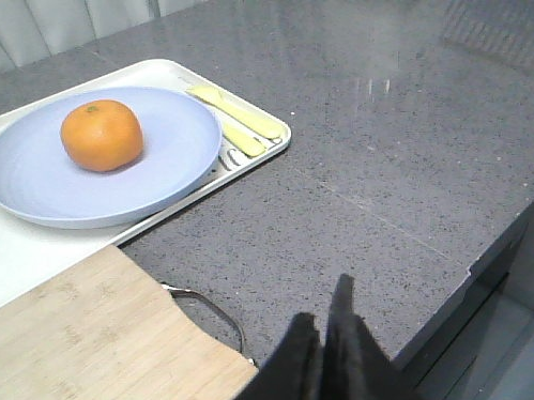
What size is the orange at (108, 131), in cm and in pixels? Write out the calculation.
True size ≈ 7.0 cm
Edge pixels: (68, 152), (136, 118)
Size in pixels = √((136 − 68)² + (152 − 118)²) = 76 px
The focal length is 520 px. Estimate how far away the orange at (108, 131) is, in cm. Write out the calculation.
Distance from the camera = focal length × true size / size in pixels = 520 × 7.0 / 76 = 47.9 cm
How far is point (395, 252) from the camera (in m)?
0.470
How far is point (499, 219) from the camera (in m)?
0.504
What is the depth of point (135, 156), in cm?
53.2
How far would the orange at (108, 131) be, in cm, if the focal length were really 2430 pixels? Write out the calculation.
Distance from the camera = focal length × true size / size in pixels = 2430 × 7.0 / 76 = 223.8 cm
